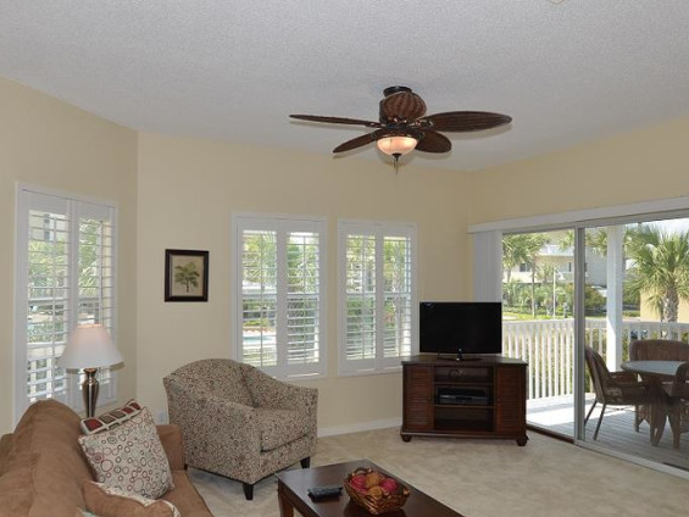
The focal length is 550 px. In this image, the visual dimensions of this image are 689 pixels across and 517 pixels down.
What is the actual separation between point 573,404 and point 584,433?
28 cm

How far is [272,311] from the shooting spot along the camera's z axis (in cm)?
530

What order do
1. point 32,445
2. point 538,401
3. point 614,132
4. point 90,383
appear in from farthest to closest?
point 538,401
point 614,132
point 90,383
point 32,445

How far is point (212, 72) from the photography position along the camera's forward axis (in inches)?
137

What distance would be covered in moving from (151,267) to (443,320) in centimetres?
287

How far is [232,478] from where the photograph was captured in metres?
3.88

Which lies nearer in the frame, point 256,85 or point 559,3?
point 559,3

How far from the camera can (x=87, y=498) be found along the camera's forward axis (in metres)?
1.91

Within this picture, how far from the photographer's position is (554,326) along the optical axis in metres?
5.63

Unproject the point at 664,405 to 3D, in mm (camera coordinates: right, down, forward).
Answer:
(2671, 1232, 4608)

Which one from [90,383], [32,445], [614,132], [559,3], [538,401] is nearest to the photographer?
[32,445]

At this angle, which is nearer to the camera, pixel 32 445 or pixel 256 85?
pixel 32 445

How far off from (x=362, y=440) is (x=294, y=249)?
199 cm

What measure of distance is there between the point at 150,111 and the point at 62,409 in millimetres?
2375

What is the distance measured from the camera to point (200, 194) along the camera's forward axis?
16.5ft

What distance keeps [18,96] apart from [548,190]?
4647mm

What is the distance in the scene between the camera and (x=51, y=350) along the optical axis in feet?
12.5

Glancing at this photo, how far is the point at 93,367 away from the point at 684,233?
4532 mm

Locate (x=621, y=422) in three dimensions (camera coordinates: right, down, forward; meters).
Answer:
(2.47, 1.47, 4.91)

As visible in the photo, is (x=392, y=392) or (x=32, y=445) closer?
(x=32, y=445)

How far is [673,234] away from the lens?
180 inches

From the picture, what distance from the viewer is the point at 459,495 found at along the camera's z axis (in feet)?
13.0

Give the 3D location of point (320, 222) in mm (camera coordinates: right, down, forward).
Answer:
(-248, -360, 5590)
